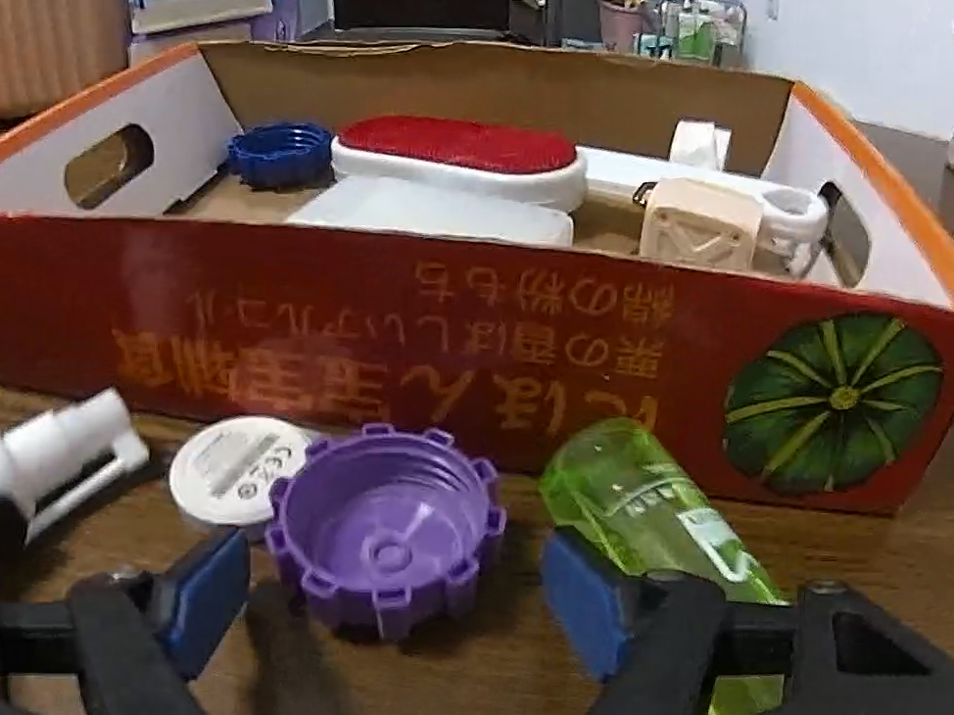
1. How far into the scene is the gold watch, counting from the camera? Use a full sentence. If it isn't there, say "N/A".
N/A
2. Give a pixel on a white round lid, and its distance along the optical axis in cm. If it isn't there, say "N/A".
(237, 470), 18.6 cm
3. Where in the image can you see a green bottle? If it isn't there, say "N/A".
(653, 519)
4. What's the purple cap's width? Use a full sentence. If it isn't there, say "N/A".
The real-world width of the purple cap is close to 5.2 cm.
